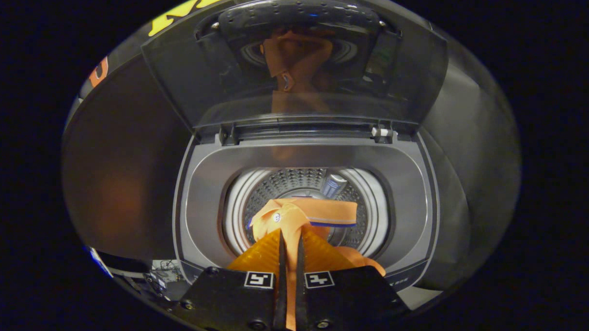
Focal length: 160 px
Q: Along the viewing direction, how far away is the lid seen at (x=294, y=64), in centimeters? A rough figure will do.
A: ~12 cm
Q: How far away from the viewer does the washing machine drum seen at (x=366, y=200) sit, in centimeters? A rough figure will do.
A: ~24 cm
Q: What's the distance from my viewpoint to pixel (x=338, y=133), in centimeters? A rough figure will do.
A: ~20 cm
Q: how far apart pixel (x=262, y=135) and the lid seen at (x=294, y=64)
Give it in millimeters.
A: ~121 mm
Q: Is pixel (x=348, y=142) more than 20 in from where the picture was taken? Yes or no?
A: no
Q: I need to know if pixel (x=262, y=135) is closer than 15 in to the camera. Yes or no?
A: yes
